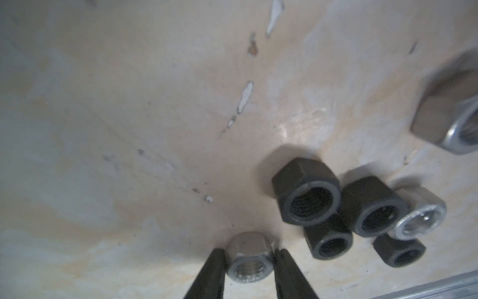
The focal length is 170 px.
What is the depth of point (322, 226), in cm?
8.2
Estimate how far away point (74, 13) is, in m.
0.040
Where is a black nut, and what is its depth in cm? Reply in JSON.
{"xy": [306, 186], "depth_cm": 5.8}
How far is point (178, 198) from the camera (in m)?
0.071
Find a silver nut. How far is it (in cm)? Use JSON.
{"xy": [241, 256], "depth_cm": 8.0}
